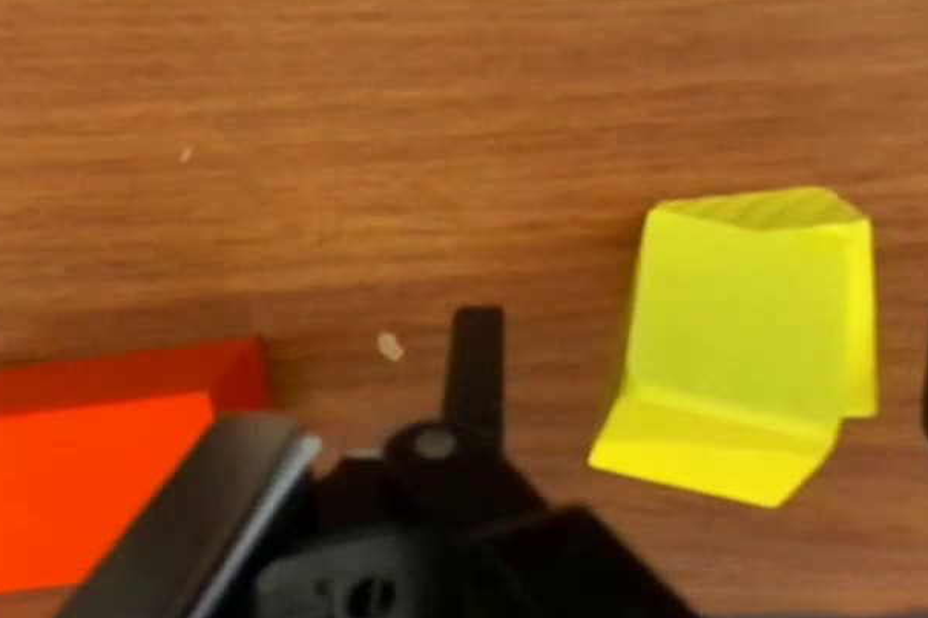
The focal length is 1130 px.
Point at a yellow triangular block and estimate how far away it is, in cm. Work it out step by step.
Pixel: (741, 319)
Edge pixels: (718, 498), (789, 188)
Span in pixels = √((789 − 718)² + (498 − 188)²) = 318 px
Real span ≈ 5.1 cm
Distance = focal length × real span / span in pixels = 1130 × 5.1 / 318 = 18.1 cm
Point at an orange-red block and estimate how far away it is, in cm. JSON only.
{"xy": [43, 479], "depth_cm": 17.6}
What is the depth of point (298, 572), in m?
0.111
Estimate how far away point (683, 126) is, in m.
0.192
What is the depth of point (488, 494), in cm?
11.0
